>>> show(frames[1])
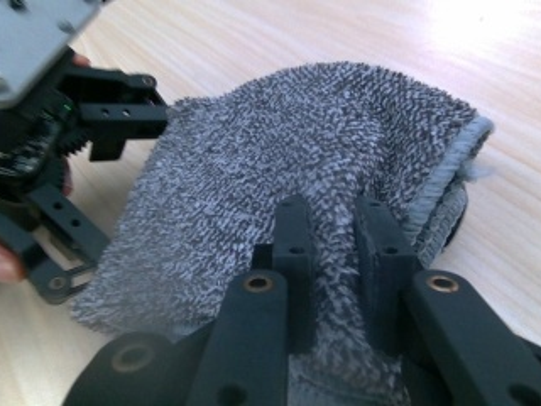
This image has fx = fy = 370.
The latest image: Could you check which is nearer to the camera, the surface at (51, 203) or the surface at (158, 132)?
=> The surface at (51, 203)
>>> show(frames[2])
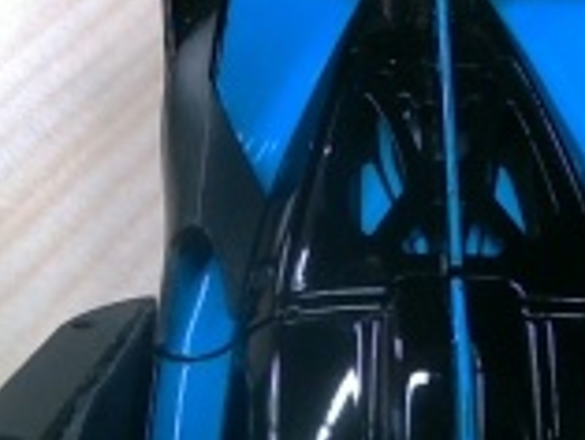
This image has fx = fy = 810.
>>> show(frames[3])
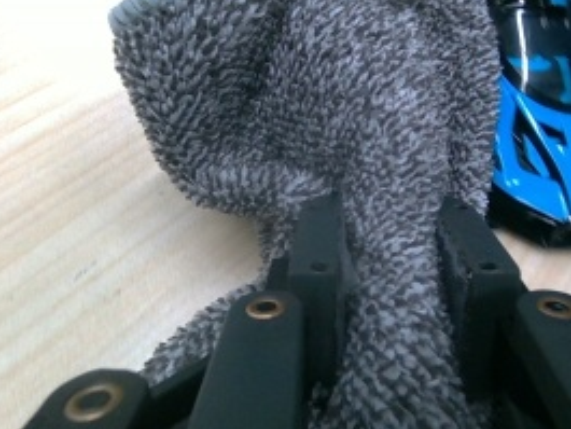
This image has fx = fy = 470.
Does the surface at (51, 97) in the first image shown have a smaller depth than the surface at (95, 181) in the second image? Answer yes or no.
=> No
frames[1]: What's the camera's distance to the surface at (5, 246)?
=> 149mm
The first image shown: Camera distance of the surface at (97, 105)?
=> 184mm
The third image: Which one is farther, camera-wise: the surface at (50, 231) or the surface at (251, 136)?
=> The surface at (50, 231)
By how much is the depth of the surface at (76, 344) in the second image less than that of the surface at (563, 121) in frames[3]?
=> 40mm
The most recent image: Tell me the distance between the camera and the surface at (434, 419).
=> 66mm
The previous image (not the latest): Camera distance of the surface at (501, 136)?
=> 87mm
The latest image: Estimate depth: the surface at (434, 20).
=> 93mm
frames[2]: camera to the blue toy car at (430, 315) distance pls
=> 80mm
